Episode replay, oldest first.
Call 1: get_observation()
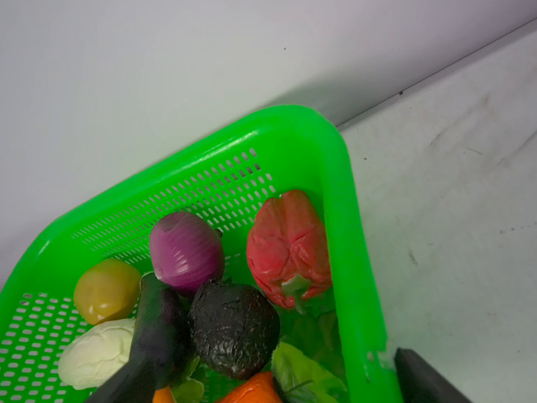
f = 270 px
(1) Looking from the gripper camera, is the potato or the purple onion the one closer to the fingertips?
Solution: The purple onion
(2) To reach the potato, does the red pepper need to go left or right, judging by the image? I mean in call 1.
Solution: Left
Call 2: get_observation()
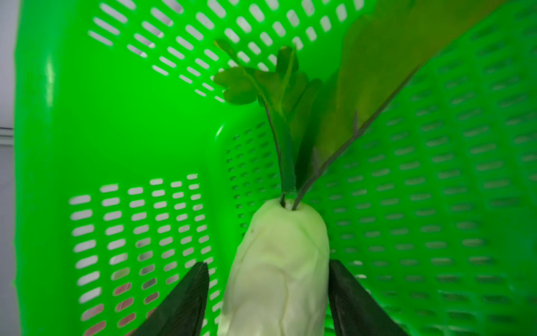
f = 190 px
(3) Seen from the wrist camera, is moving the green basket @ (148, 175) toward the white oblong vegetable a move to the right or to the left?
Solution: Right
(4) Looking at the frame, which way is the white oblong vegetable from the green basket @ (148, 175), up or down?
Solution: Down
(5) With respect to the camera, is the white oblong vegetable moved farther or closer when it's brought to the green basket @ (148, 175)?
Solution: Farther
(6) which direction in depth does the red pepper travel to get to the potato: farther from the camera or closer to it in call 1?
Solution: Farther
